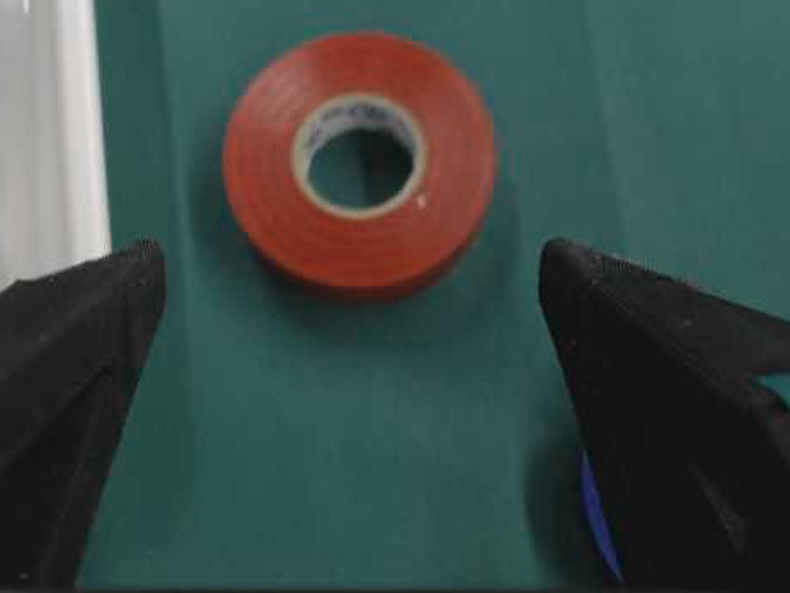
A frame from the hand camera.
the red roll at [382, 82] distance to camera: 0.300 m
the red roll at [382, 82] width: 0.074 m
